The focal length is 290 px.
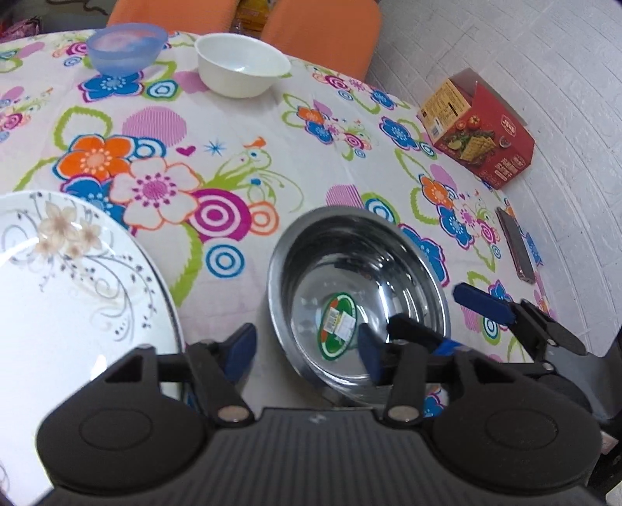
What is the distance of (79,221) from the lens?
0.120m

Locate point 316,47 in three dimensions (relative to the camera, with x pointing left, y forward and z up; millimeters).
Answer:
(13, 716, 644)

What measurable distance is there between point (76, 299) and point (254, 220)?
0.143 metres

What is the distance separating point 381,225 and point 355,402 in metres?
0.118

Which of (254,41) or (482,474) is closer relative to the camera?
(482,474)

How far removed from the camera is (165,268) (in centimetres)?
16.7

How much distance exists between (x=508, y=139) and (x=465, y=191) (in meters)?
0.158

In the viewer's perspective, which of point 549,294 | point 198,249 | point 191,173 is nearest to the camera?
point 198,249

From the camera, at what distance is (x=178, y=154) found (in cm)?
21.1

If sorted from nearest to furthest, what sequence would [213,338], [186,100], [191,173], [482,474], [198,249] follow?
[482,474], [213,338], [198,249], [191,173], [186,100]

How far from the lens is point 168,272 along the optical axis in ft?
0.549

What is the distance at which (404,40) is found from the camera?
819mm

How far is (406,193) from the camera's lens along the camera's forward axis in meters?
0.345

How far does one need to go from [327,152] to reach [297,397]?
24.7 cm

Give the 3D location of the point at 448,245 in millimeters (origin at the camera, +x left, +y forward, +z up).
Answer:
(-160, 338, 17)

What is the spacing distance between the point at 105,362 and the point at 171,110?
23.0 centimetres

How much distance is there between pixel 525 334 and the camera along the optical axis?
0.573ft

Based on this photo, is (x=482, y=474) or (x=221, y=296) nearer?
(x=482, y=474)

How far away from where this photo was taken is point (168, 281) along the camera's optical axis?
0.164m

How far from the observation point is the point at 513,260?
0.437m

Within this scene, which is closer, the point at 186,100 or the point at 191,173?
the point at 191,173

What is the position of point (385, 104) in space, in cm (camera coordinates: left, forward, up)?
(-11.8, 47.0, 28.3)

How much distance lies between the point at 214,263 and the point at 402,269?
0.134m
